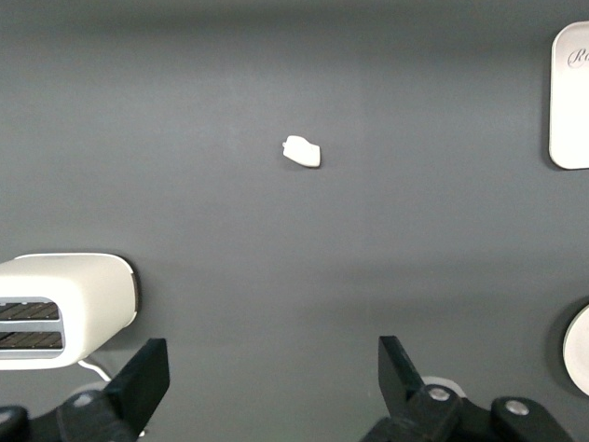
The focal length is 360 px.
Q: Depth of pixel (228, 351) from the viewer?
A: It's about 648 millimeters away.
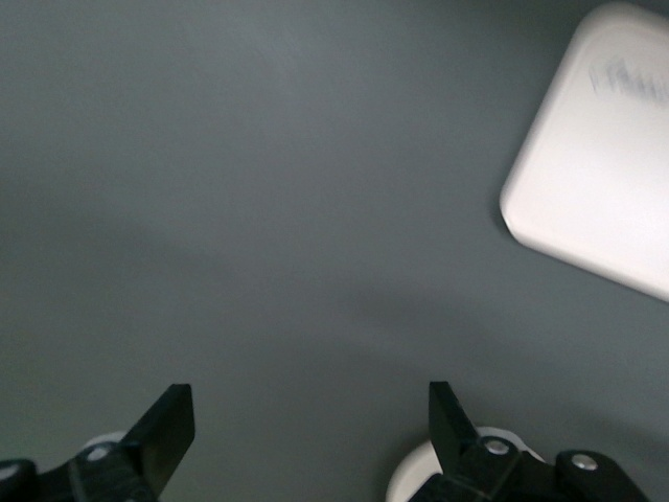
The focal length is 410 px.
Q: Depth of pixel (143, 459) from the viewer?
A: It's about 115 millimeters away.
